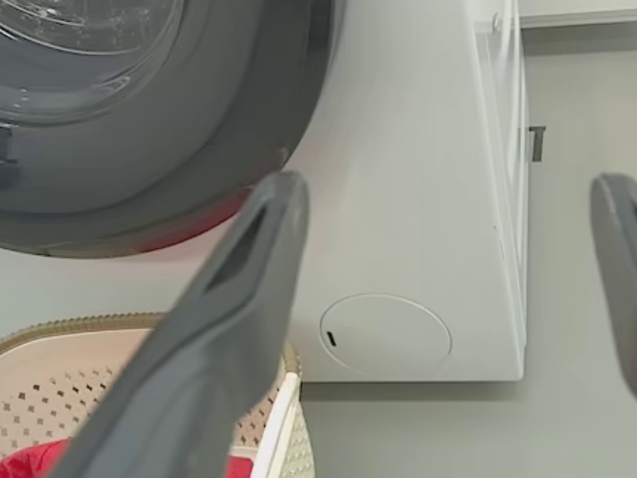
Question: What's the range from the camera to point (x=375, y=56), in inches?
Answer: 16.3 in

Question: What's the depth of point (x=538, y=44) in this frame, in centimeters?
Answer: 107.4 cm

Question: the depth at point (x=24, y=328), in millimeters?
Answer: 656 mm

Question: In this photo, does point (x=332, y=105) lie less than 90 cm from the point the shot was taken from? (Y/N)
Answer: Y

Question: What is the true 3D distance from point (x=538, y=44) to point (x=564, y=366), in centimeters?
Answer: 63.0 cm

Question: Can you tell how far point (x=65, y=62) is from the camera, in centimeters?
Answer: 50.5 cm

